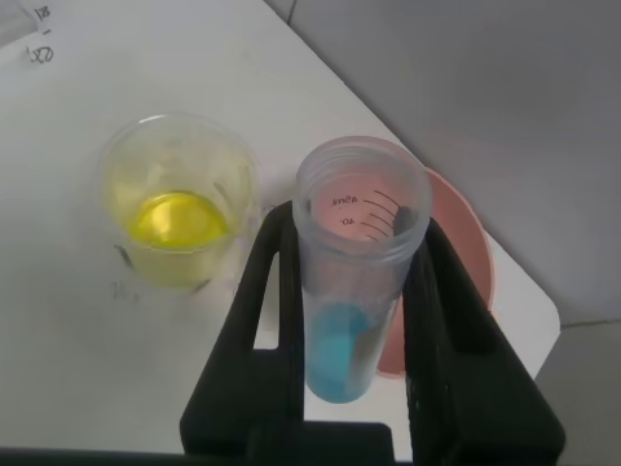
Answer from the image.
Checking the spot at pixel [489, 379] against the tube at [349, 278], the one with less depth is the spot at pixel [489, 379].
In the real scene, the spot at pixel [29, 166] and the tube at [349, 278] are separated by two hundred ninety-two millimetres, point to point.
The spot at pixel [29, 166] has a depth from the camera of two hundred ninety-nine millimetres.
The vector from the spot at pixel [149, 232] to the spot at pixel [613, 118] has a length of three hundred seventeen millimetres.
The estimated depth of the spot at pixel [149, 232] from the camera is three hundred five millimetres.
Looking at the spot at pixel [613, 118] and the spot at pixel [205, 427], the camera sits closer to the spot at pixel [205, 427].
